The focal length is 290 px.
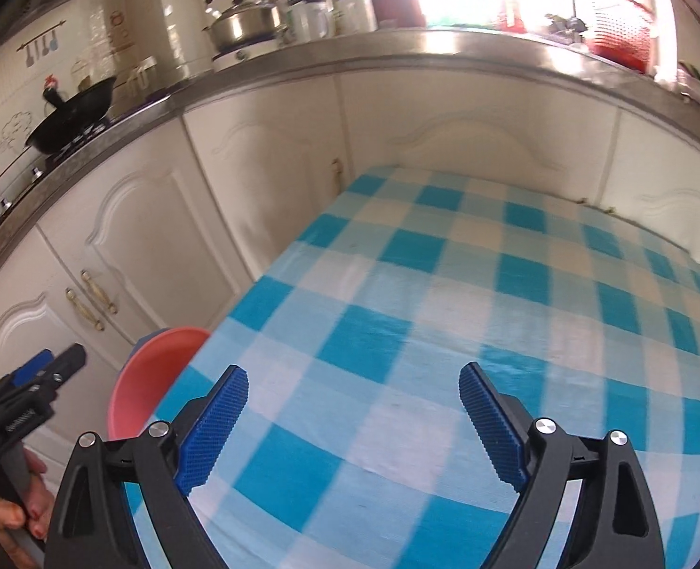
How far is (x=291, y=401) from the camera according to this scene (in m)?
0.187

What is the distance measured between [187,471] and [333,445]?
120mm

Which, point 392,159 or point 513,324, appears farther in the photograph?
point 392,159

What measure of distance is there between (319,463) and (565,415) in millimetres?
168

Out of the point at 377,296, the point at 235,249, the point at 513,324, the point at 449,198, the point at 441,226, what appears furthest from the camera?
the point at 235,249

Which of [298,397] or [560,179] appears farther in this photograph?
[560,179]

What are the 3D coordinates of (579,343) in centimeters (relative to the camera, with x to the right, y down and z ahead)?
(18.5, 4.7, 17.7)

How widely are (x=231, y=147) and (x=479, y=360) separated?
1.988 ft

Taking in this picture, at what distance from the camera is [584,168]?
27.9 centimetres

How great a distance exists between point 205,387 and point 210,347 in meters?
0.039

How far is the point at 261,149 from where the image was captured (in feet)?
1.686

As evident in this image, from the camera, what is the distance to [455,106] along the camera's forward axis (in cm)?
31.8

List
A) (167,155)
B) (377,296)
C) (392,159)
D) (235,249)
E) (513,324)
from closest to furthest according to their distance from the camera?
1. (513,324)
2. (377,296)
3. (392,159)
4. (167,155)
5. (235,249)

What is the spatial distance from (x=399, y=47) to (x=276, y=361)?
0.378m

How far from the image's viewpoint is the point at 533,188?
0.346 meters

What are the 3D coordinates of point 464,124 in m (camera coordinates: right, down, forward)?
(0.155, -0.219, 0.332)

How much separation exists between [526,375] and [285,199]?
1.808 feet

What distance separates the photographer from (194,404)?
8.0 centimetres

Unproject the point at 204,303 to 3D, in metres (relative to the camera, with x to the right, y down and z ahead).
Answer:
(-0.416, 0.052, 0.755)

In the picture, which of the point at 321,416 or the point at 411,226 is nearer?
the point at 321,416

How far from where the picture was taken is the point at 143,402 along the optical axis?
329 millimetres

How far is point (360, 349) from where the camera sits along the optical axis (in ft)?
0.690

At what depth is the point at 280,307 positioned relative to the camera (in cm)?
25.0
